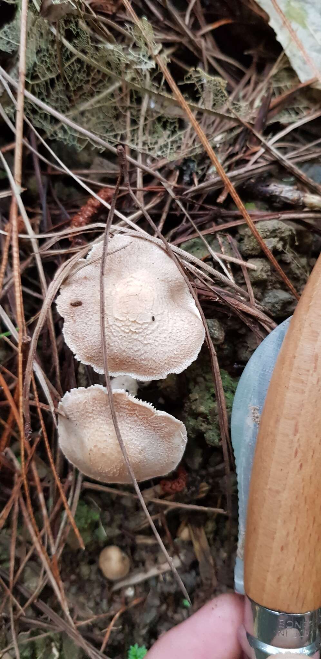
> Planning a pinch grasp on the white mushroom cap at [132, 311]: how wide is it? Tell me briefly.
I'd put it at 3.9 cm.
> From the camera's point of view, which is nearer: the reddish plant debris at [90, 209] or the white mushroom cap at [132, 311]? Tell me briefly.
The white mushroom cap is closer to the camera.
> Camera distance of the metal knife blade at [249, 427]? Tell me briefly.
Close to 12.8 cm.
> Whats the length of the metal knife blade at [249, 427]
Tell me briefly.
I'd put the metal knife blade at [249, 427] at 7.3 cm.
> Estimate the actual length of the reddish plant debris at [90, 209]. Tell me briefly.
2.0 cm.
